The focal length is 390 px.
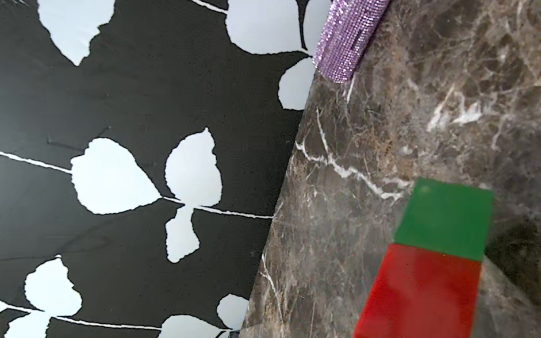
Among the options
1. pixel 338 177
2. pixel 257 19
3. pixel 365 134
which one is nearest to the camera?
pixel 365 134

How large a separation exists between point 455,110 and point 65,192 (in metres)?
0.52

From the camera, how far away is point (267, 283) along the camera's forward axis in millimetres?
503

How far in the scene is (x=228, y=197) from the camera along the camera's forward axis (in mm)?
594

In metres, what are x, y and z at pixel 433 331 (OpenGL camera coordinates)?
(0.044, -0.041, -0.093)

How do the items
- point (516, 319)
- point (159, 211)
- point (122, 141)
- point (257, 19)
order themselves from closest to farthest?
point (516, 319), point (257, 19), point (122, 141), point (159, 211)

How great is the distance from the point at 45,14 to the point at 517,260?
51.9 centimetres

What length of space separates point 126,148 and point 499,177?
0.49 metres

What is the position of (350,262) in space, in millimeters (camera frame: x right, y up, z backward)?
(60, -65, -279)

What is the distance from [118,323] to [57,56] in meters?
0.36

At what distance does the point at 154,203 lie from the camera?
589mm

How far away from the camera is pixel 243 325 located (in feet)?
1.92

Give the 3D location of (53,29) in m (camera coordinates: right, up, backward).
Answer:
(-0.216, 0.132, -0.509)

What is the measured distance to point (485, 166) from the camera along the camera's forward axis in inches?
6.43

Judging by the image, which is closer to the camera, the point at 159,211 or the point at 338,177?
the point at 338,177

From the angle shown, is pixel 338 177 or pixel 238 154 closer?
pixel 338 177

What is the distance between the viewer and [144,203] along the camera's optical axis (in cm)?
58.7

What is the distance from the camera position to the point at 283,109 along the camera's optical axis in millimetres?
554

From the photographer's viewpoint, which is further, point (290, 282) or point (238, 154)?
point (238, 154)

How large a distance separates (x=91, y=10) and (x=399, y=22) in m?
0.35

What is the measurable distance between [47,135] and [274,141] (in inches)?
10.25

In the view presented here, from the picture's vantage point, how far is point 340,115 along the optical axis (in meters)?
0.37

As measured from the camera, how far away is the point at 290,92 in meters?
0.55
